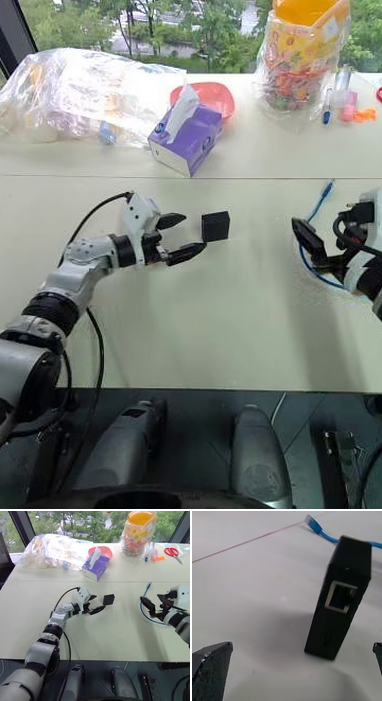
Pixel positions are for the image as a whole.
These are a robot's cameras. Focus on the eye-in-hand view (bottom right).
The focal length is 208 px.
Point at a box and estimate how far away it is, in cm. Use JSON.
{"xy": [339, 600], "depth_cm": 10.3}
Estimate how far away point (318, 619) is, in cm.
11.2
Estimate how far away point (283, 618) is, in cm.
15.1
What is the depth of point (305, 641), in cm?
13.7
